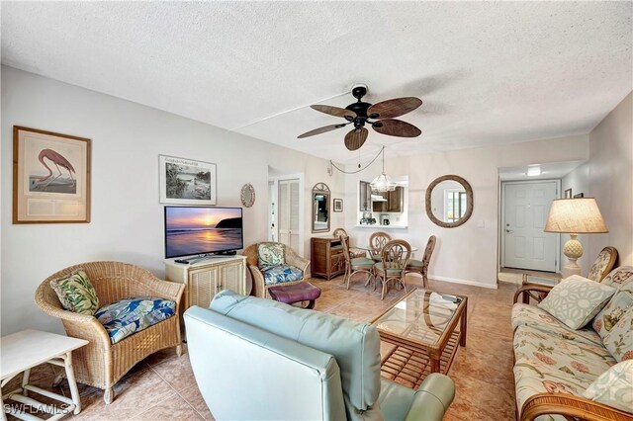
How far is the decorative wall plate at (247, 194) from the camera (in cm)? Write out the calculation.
Edges: (248, 183), (247, 208)
True size ≈ 38.7 cm
Size in pixels = √((248 - 247)² + (208 - 183)²) = 25 px
Focal length ≈ 260 px
Depth = focal length · true size / size in pixels = 260 · 38.7 / 25 = 402.5 cm
